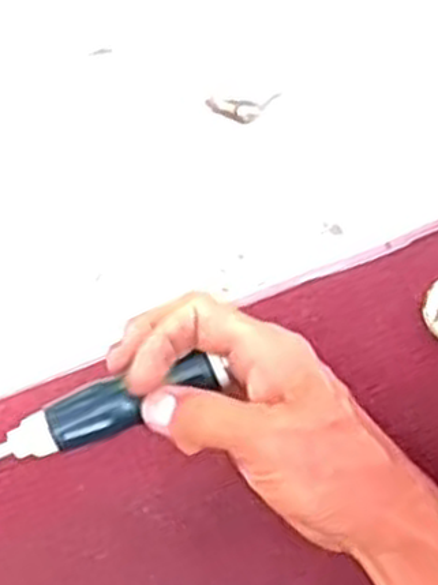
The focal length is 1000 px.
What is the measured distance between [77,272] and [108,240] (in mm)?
41

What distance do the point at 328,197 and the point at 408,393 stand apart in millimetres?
445

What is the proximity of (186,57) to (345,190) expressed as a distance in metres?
0.211

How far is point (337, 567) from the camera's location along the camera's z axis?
483 millimetres

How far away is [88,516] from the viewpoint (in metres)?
0.518

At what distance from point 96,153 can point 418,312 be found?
51.0 cm

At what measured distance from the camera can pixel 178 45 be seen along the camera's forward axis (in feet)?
3.344

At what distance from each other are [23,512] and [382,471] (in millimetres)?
205

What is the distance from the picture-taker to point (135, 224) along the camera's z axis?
936mm

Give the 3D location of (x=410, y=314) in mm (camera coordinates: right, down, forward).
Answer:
(103, 12, 540)

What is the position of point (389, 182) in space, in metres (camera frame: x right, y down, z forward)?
(0.160, -0.102, 0.947)

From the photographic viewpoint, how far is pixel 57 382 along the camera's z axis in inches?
22.69

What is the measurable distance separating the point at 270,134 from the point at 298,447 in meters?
0.606

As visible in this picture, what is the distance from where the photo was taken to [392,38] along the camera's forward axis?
102.7 cm

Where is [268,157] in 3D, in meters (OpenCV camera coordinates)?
(0.047, -0.126, 0.969)

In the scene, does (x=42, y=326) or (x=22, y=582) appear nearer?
(x=22, y=582)

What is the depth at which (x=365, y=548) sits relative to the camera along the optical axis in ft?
1.393

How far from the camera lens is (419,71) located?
100.8cm

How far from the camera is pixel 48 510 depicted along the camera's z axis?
1.713 feet
